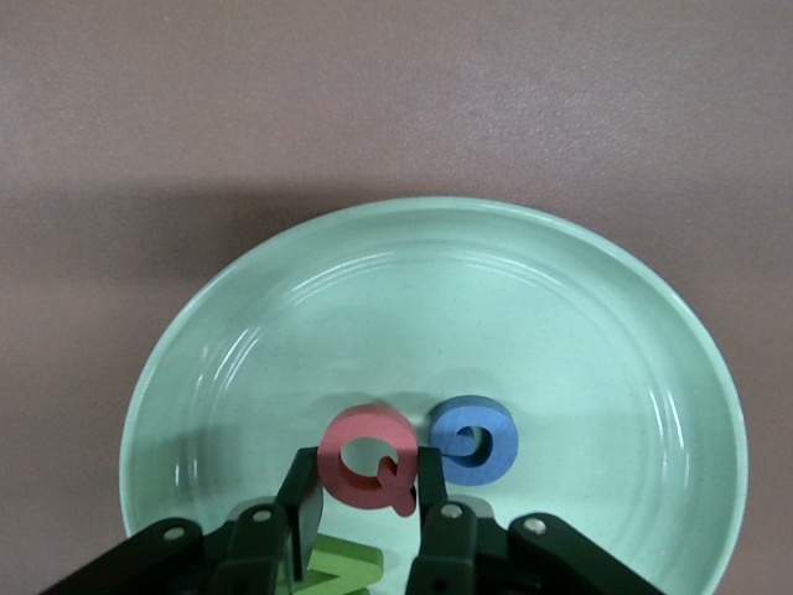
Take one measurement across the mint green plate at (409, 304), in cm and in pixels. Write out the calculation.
Actual size ~ 17.2 cm
Edges: (155, 349), (741, 415)
Size in pixels = sqrt((741 - 155)**2 + (415 - 349)**2) = 590 px
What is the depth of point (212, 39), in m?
0.141
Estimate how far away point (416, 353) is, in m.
0.162
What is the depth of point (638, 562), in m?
0.172
